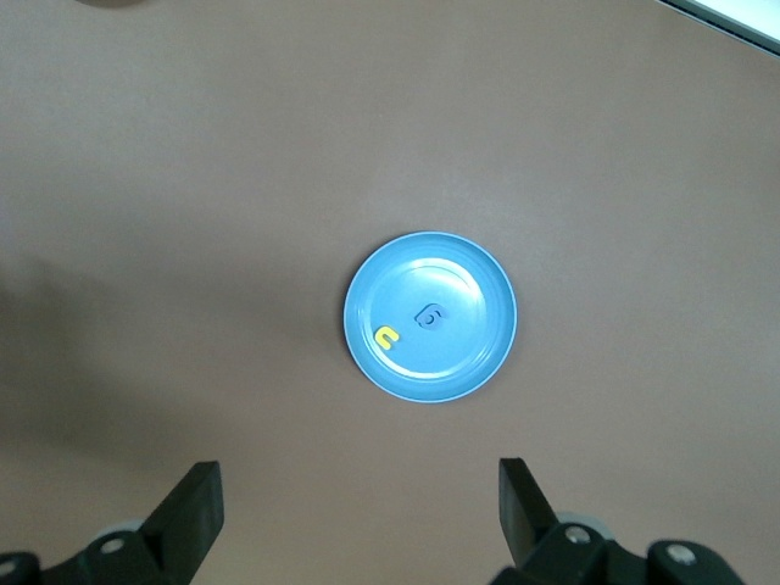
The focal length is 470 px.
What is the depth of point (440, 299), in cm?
55.2
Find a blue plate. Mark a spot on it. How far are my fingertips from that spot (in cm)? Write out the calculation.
Where the fingertips would meet: at (361, 466), depth ≈ 16.4 cm
Blue plate: at (432, 305), depth ≈ 55.0 cm
Ahead = object depth - fingertip depth = 55.0 - 16.4 = 38.6 cm
Right of the fingertips ≈ 5.7 cm
Down from the fingertips ≈ -4.7 cm
Distance = √(ahead² + right² + down²) = √(38.6² + 5.7² + (-4.7)²) = 39.3 cm
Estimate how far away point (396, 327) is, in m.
0.554
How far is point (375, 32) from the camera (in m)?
0.521
